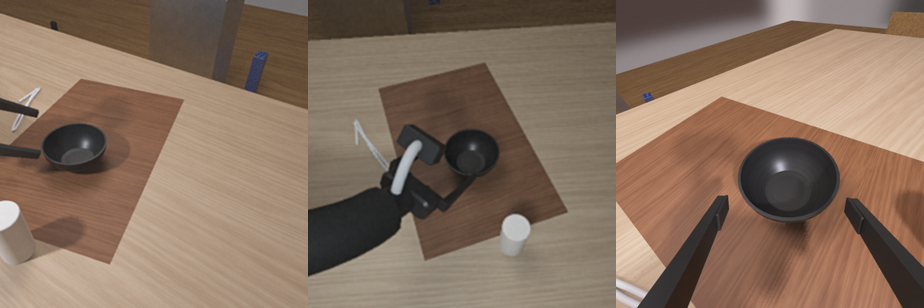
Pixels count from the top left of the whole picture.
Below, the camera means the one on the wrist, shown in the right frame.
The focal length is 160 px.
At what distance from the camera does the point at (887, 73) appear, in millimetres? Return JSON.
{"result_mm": 386}
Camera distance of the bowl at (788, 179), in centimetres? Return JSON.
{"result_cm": 21.1}
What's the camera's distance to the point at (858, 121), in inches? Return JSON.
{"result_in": 11.1}
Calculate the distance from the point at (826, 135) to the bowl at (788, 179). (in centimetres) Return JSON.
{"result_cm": 10.7}
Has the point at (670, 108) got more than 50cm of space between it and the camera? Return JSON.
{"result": false}
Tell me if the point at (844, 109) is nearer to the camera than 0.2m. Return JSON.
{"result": false}
